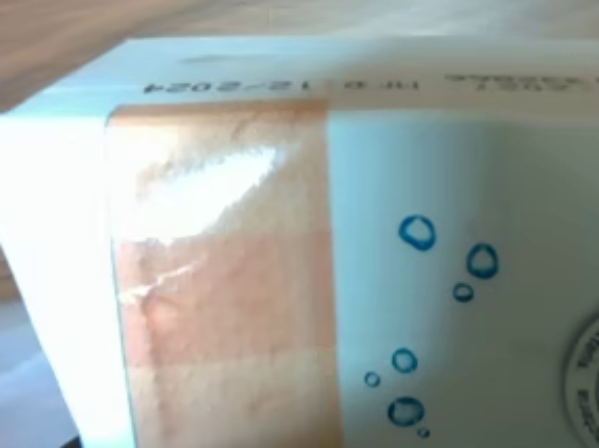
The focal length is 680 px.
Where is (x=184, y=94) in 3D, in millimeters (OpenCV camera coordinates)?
(-10, -12, 64)

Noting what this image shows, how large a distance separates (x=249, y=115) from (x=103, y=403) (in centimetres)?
3.4

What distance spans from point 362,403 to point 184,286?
0.068ft

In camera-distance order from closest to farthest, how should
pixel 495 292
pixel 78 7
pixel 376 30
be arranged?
pixel 495 292
pixel 376 30
pixel 78 7

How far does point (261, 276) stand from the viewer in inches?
2.52

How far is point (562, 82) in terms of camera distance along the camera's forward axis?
0.06 meters

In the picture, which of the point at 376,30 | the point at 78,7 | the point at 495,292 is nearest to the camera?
the point at 495,292

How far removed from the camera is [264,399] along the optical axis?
0.07m

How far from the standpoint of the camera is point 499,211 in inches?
2.27

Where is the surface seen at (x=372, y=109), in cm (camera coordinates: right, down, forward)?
(0.6, -1.0, 5.8)

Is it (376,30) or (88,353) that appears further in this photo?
(376,30)

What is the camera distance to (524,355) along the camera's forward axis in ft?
0.20

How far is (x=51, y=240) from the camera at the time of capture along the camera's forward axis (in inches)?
2.62

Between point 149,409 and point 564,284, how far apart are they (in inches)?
1.68

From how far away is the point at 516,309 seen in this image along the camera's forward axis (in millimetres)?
61

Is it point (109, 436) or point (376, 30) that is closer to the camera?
point (109, 436)

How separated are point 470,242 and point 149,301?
30mm

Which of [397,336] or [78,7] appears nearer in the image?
[397,336]

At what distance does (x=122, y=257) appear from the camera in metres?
0.07

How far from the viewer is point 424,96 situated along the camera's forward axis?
6.0cm

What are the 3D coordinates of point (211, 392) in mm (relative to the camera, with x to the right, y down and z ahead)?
(-8, 17, 70)

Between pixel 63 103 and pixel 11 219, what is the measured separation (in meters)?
0.01
